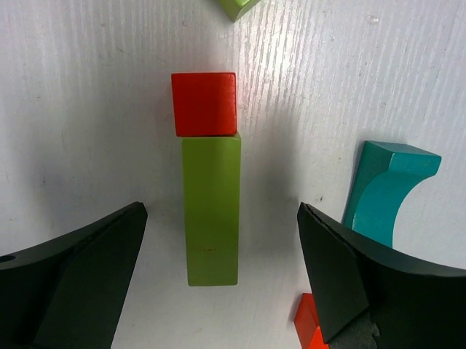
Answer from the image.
Pushing the teal arch block @ <392, 169> leftward: does that bring it nearer the image centre?
Yes.

The teal arch block @ <392, 169> never gets reached by a sideways scan starting at the image centre if the scan goes which way, left or right?
Left.

